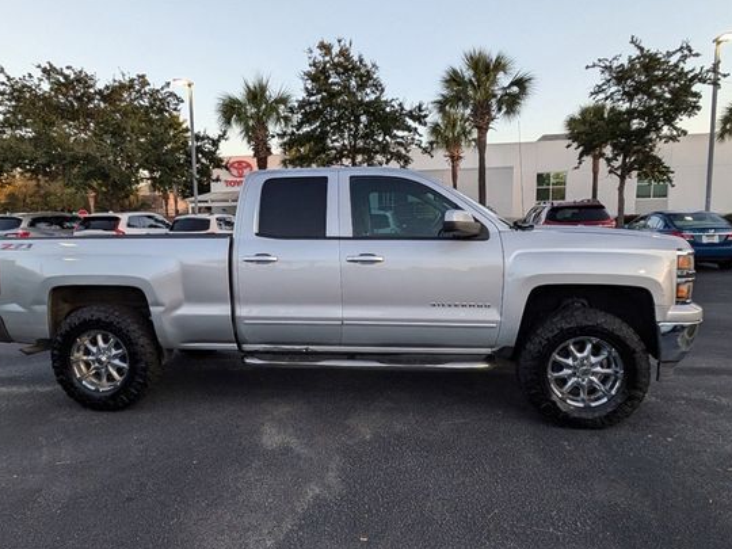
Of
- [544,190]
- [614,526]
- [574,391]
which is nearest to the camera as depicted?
[614,526]

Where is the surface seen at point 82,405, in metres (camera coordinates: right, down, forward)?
(-2.45, 1.13, 4.30)

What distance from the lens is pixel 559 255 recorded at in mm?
3874

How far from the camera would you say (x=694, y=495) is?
3.06 m

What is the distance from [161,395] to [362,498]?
252 cm

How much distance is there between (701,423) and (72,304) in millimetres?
5313

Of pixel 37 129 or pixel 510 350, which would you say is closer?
pixel 510 350

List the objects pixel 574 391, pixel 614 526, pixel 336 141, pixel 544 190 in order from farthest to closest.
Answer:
pixel 544 190 → pixel 336 141 → pixel 574 391 → pixel 614 526

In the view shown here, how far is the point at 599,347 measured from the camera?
3.94 m

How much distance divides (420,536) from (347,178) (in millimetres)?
2706

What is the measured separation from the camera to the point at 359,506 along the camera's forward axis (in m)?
2.95

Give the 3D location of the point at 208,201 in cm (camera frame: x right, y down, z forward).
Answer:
(-938, -434, 2977)

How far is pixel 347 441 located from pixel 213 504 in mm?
1097

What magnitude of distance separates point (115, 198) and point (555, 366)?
21084mm

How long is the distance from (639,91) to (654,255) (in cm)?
1469

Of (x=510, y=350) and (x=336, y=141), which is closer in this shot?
(x=510, y=350)

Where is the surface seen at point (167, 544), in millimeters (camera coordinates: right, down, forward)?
(-1036, 1405, 2617)

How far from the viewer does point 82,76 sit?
20.5m

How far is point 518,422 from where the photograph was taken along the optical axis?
13.3 ft

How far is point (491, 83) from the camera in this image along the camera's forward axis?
19.9m

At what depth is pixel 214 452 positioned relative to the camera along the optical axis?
141 inches

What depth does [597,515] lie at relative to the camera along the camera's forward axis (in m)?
2.87

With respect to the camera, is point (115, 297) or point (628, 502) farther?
point (115, 297)
